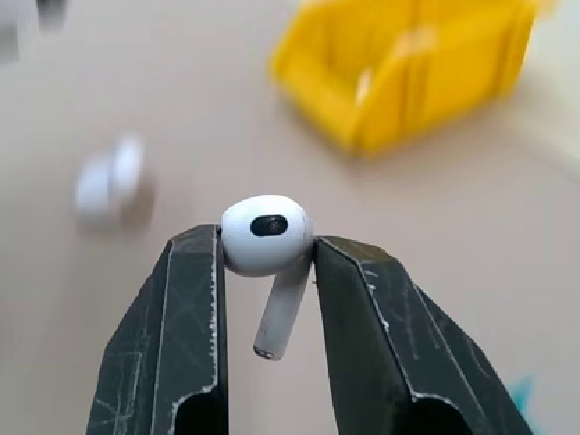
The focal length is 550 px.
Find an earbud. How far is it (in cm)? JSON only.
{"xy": [264, 230], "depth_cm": 9.8}
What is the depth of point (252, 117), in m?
0.425
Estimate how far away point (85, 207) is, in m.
0.370
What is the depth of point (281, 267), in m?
0.099
